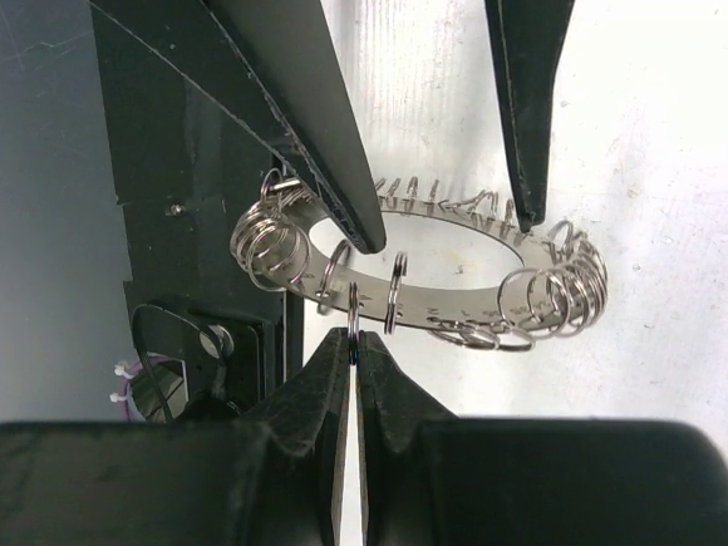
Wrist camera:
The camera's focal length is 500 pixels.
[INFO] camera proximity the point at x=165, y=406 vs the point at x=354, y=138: The point at x=354, y=138
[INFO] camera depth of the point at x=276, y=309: 37.4 centimetres
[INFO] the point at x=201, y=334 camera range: 38.7 centimetres
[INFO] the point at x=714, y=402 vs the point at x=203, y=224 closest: The point at x=714, y=402
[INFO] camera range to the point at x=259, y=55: 8.5 centimetres
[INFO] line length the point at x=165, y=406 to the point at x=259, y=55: 41.0 centimetres
